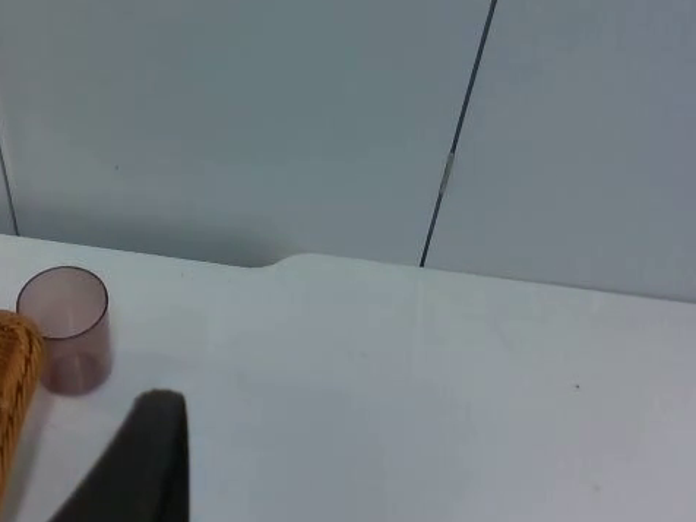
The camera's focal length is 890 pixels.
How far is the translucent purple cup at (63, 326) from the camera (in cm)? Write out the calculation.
Real size ≈ 10.1 cm
Edge pixels: (59, 266), (68, 393)
Size in the image = √((68 - 59)² + (393 - 266)²) = 127 px
Distance = focal length · real size / size in the image = 890 · 10.1 / 127 = 70.8 cm
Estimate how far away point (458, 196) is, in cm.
77.8
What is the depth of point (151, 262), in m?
0.840
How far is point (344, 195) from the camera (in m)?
0.799
